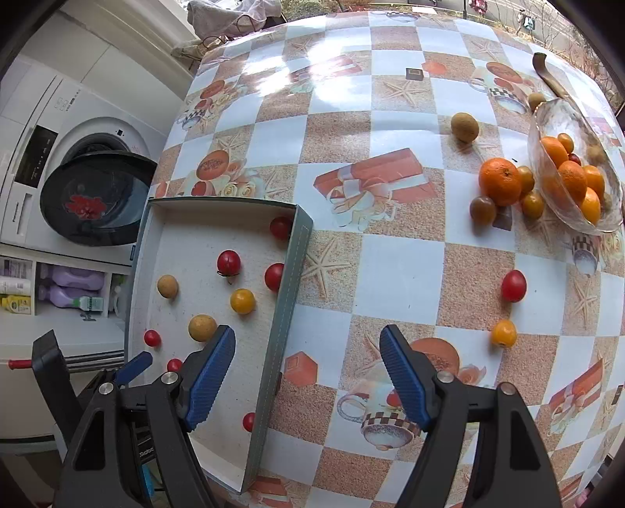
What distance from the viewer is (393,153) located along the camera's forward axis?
7.22 inches

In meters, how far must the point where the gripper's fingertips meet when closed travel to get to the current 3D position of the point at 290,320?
0.066

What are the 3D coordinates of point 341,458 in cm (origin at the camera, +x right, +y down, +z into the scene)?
(3.2, 17.4, 16.6)

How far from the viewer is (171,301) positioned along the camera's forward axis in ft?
0.813

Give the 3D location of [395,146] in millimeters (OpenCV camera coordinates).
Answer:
(79, -106, 183)

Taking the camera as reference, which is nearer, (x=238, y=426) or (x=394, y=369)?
(x=394, y=369)

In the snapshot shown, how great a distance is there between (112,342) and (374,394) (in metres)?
0.851

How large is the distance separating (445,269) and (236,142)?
0.837ft

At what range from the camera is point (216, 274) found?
0.745 feet

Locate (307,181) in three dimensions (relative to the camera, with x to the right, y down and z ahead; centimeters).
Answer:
(0.1, -7.7, 20.9)

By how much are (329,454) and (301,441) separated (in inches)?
1.17

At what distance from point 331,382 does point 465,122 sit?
0.806ft

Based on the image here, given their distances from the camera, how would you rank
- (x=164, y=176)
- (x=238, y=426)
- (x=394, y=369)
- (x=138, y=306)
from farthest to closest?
(x=164, y=176)
(x=138, y=306)
(x=238, y=426)
(x=394, y=369)

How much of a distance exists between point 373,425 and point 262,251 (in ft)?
0.594

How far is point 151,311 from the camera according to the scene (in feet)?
0.863

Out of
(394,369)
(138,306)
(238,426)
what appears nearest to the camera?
(394,369)

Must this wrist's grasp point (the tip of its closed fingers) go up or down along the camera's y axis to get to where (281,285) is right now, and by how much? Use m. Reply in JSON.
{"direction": "up", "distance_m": 0.024}

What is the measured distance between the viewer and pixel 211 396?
0.079 metres

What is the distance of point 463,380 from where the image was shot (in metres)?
0.143

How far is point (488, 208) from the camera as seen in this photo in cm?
13.5

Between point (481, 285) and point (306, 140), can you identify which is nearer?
point (481, 285)

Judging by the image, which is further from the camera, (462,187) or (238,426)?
(238,426)

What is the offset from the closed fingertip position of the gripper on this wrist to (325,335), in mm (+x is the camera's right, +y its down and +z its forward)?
(14, 18, 58)

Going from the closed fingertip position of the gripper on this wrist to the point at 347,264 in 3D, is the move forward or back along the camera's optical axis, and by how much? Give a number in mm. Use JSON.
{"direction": "forward", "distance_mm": 59}

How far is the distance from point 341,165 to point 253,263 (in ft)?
0.390

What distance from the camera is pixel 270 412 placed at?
19.1cm

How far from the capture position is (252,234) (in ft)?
0.718
